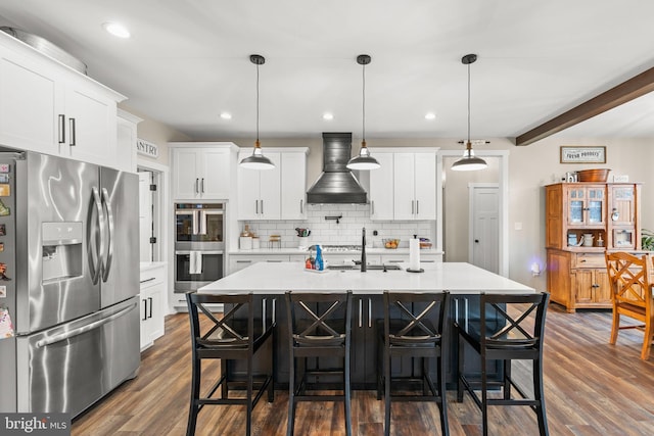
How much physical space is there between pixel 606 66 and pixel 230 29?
3253mm

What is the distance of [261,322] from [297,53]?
2188 mm

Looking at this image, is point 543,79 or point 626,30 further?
point 543,79

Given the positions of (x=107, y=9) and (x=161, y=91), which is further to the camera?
(x=161, y=91)

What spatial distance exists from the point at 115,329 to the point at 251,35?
247 cm

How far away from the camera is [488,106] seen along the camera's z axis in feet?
13.3

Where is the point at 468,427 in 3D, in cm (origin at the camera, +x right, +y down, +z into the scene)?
(93, 138, 222)

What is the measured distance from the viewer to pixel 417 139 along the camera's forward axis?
5605mm

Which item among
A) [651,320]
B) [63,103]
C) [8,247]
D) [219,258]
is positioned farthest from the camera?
[219,258]

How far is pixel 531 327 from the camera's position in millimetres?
4113

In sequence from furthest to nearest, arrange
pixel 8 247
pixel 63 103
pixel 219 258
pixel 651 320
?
pixel 219 258
pixel 651 320
pixel 63 103
pixel 8 247

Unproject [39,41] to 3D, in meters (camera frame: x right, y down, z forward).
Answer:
(-1.87, -1.15, 2.18)

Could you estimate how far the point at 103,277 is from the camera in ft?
8.12

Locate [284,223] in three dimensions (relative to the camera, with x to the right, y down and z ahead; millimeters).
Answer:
(-711, 86, 5633)

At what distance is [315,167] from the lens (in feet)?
18.5

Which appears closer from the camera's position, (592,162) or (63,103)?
(63,103)

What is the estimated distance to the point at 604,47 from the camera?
2.67 m

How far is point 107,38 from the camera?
2512 mm

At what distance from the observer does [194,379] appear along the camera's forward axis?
2059mm

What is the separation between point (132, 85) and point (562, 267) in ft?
20.1

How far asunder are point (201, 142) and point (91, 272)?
3.39m

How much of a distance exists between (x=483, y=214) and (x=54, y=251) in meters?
6.63

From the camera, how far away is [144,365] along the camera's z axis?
3211 millimetres
